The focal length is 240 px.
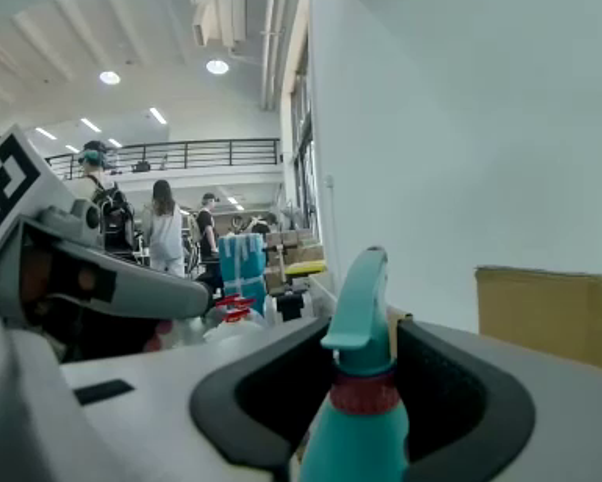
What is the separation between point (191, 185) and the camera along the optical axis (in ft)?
19.324

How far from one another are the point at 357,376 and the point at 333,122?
167.5 cm

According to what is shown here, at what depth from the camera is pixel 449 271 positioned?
590 mm

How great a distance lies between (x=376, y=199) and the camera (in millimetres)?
1019

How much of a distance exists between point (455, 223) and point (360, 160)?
2.359 ft

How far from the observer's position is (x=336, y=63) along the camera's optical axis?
1323mm

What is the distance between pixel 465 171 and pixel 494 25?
373 mm

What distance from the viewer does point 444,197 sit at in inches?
22.51

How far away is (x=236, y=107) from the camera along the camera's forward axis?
555.2cm

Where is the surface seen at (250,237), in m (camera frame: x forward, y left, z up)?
(2.308, 0.473, 0.033)

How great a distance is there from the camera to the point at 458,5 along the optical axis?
0.347 metres

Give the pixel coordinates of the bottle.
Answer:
(346, 440)

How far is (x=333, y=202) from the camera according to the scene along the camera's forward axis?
5.566 feet

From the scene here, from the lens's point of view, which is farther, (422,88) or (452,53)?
(422,88)

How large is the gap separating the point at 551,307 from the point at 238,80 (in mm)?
6571

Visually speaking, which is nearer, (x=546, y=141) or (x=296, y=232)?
(x=546, y=141)

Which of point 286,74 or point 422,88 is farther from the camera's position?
point 286,74

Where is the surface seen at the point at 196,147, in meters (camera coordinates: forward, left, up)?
(5.860, 2.776, 2.275)
